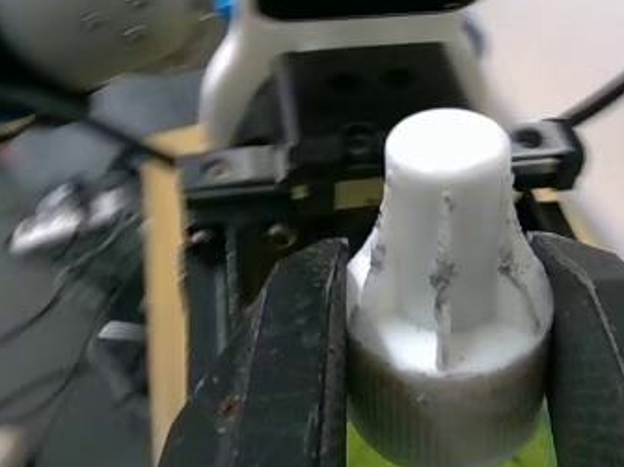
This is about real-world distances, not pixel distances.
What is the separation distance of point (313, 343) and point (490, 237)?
22 mm

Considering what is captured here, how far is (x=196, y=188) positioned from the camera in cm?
13.2

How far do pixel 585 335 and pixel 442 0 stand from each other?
0.075 m

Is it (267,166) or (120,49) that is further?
(120,49)

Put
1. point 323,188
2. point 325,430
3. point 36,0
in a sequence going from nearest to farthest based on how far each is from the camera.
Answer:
1. point 325,430
2. point 323,188
3. point 36,0

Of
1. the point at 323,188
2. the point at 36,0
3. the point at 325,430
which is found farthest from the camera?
the point at 36,0

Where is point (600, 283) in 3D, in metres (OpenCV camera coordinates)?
(0.031, 0.006, 0.077)

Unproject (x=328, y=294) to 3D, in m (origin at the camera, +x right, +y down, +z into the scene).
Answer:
(0.002, 0.007, 0.081)

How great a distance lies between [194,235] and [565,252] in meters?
0.073

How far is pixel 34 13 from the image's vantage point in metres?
0.209

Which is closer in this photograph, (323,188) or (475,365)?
(475,365)

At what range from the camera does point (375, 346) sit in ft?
0.273

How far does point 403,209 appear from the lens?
0.256 feet

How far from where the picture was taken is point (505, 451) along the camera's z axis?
0.087 metres

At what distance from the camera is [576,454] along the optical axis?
0.078m

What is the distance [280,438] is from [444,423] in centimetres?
2.7

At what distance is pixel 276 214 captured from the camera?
13.4 centimetres

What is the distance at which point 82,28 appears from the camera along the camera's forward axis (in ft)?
0.692

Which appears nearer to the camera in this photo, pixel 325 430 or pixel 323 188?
pixel 325 430

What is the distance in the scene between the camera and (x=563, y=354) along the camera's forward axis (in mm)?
83

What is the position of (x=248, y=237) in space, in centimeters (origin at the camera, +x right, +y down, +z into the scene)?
(-1.1, 0.1, 13.4)

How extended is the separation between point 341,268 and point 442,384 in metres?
0.019

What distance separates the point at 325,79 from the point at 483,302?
7.0 centimetres
